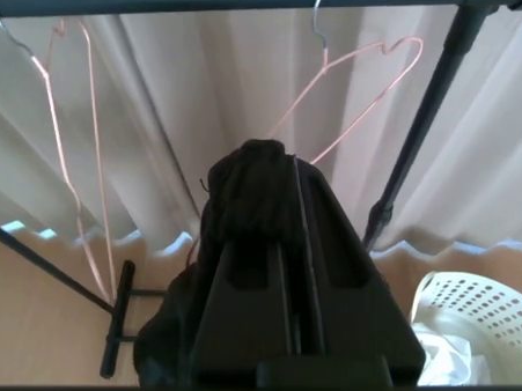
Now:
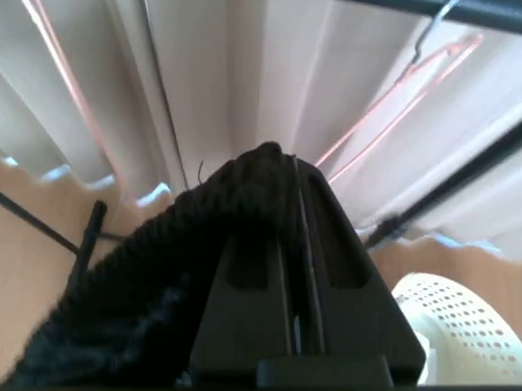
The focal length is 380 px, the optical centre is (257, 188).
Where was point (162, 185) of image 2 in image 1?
[184, 234]
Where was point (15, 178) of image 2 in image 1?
[53, 248]
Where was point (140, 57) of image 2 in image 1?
[145, 110]
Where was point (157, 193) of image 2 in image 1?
[181, 241]
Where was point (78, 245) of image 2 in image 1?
[112, 305]
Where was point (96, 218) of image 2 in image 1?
[126, 276]
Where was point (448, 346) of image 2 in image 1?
[495, 348]
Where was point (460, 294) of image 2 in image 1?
[489, 288]
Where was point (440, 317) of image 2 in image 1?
[479, 319]
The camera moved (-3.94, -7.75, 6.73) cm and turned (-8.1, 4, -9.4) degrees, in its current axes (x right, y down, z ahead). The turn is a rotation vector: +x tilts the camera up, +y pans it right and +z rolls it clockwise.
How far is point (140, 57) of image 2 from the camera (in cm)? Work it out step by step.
Match in image 1: (145, 110)
Lens distortion: small
Corrected for the turn = (145, 110) rotated by (8.1, -4, 9.4) degrees = (130, 29)
Shift in y = 29 − 57 = -28 px
Pixels from centre = 29 − 188 = -159 px
Depth = (focal length × move down − pixels from centre × move ahead) ÷ shift = (380 × (-7.75) − (-159) × 6.73) ÷ (-28) = (-2945 − (-1070.07)) ÷ (-28) = -1874.93 ÷ (-28) = 67.0 cm
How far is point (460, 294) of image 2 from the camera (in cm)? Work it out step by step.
Match in image 1: (489, 288)
Lens distortion: small
Corrected for the turn = (489, 288) rotated by (8.1, -4, 9.4) degrees = (434, 262)
Shift in y = 262 − 294 = -32 px
Pixels from centre = 262 − 188 = 74 px
Depth = (focal length × move down − pixels from centre × move ahead) ÷ shift = (380 × (-7.75) − 74 × 6.73) ÷ (-32) = (-2945 − 498.02) ÷ (-32) = -3443.02 ÷ (-32) = 107.6 cm
